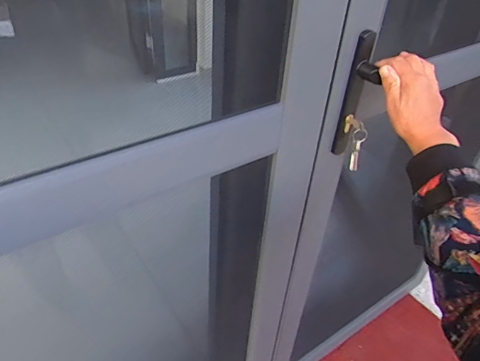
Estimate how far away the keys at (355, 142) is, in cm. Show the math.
Edge pixels: (350, 114), (356, 170)
True size: about 9.2 cm
Size in pixels = sqrt((356 - 350)^2 + (170 - 114)^2) = 56 px
Focal length: about 400 px
Distance from the camera = focal length * true size / size in pixels = 400 * 9.2 / 56 = 65.7 cm
